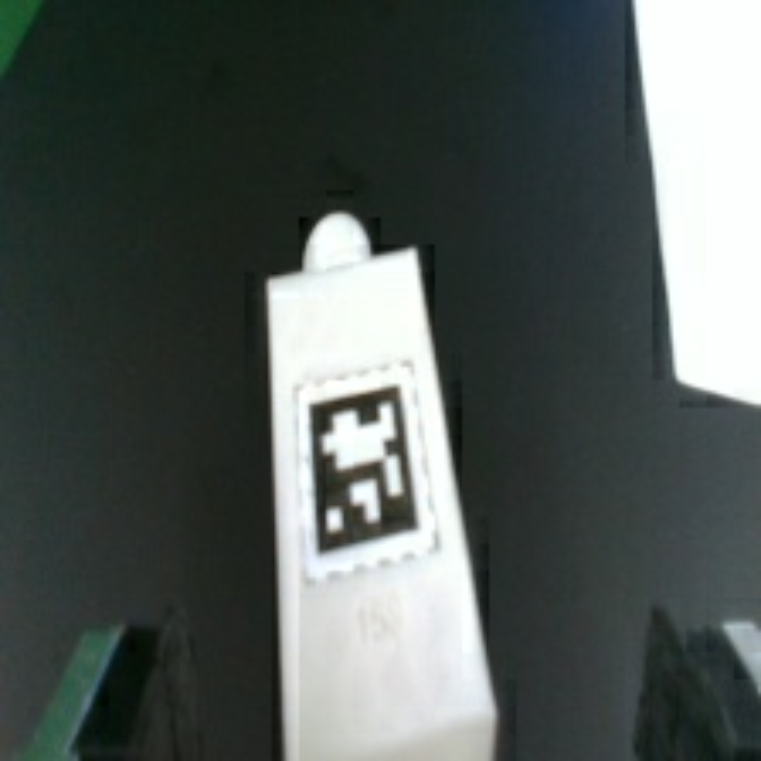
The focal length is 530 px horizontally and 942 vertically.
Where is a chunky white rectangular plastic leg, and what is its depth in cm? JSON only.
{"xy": [385, 660], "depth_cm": 9.4}
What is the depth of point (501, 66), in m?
0.210
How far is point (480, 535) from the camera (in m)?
0.141
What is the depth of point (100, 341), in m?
0.163
